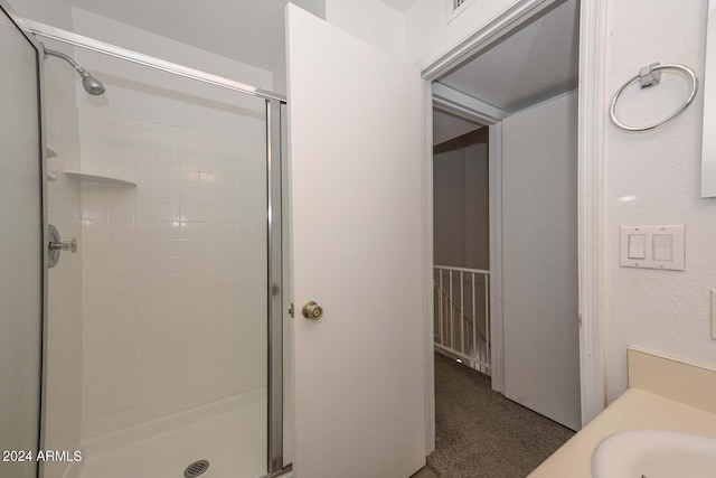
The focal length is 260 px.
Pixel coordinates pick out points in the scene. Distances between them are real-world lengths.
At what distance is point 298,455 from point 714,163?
55.1 inches

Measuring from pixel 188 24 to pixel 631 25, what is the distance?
191 cm

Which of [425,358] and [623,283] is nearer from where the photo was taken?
[623,283]

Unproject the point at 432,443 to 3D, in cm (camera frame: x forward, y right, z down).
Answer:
(141, 40, 110)

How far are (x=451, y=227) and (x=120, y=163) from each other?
3226mm

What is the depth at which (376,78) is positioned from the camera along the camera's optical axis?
44.6 inches

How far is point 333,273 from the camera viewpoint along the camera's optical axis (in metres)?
1.01

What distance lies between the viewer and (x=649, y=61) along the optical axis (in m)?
0.68

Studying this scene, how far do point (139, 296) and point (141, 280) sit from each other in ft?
0.30

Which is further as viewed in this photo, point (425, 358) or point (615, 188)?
point (425, 358)

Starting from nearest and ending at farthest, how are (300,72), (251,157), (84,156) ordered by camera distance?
1. (300,72)
2. (84,156)
3. (251,157)

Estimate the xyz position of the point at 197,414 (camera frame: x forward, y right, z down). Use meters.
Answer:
(1.64, -1.00, 1.09)

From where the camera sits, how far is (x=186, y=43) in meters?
1.59

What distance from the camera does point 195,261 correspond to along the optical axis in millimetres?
1692

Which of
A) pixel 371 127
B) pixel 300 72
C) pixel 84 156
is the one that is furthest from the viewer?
pixel 84 156

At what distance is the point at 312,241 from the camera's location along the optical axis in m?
0.95

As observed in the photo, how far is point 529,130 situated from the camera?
1.78 m

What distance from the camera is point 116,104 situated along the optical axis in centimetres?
144

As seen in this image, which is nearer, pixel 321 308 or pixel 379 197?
pixel 321 308

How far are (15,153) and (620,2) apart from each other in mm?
1847

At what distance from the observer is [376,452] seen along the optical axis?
114cm

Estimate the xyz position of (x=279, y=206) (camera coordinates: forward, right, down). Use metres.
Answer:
(1.42, -0.42, -0.17)

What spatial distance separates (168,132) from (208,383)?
158 cm
